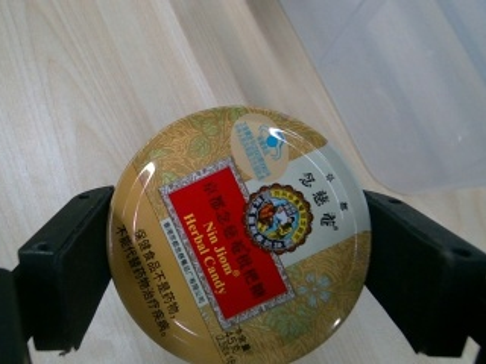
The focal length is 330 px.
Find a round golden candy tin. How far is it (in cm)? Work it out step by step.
Position in the image: (239, 223)
Endpoints: (108, 235), (369, 235)
Span in pixels = 369 − 108 = 261 px
True span ≈ 5.9 cm
Distance from the camera = focal length × true span / span in pixels = 330 × 5.9 / 261 = 7.5 cm
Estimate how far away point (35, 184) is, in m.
0.18
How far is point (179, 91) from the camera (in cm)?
19.1
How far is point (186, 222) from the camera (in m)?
0.07
